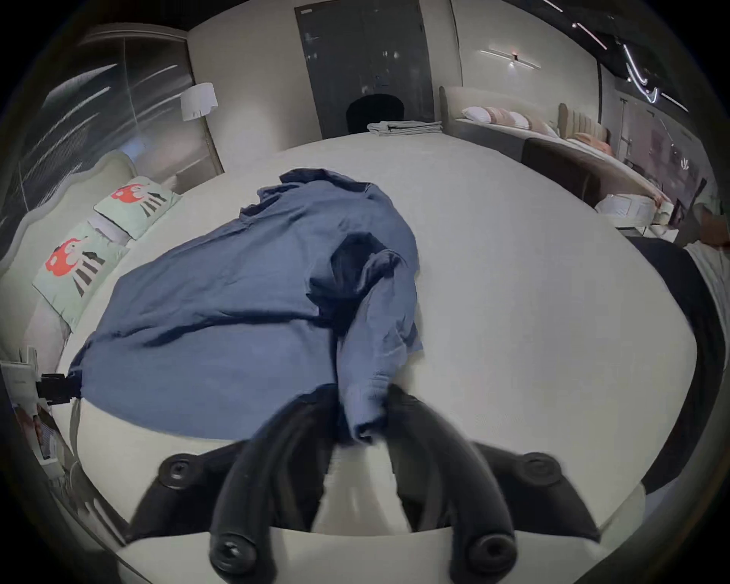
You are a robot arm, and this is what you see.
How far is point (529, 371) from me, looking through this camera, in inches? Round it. roughly 4 inches
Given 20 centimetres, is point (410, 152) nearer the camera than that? no
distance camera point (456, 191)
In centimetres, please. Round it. roughly 29 centimetres
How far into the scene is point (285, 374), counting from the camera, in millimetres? roughly 130 millimetres
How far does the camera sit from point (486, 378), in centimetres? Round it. roughly 12 centimetres
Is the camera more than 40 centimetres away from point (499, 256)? no
